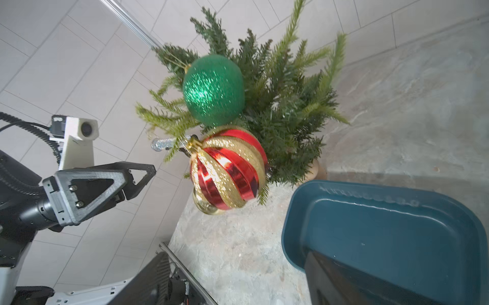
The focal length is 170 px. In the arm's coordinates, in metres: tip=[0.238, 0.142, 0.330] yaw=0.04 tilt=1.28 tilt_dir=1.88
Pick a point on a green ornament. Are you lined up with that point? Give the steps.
Green ornament: at (213, 80)
Spot straight below the gripper: (369, 297)
Gap right in the image ≈ 0.010 m (as if seen from straight overhead; perspective puts the point's pixel left of the landing spot)
Gap up in the image ≈ 0.110 m
Image right, in the arm's axes = (cos(yaw), sin(yaw)) = (cos(0.04), sin(0.04)) = (0.999, 0.040)
Image up, in the arm's axes = (-sin(yaw), cos(yaw)) = (-0.040, 0.999)
Move = gap right × image right + gap up × image up = 0.010 × (0.999, 0.040) + 0.110 × (-0.040, 0.999) = (0.006, 0.110) m
Target = tip + move = (0.238, 0.142) + (0.006, 0.110) = (0.244, 0.252) m
Distance to move = √(0.006² + 0.110²) = 0.110 m
Lined up (within 0.02 m)? 0.110 ≥ 0.02, so no
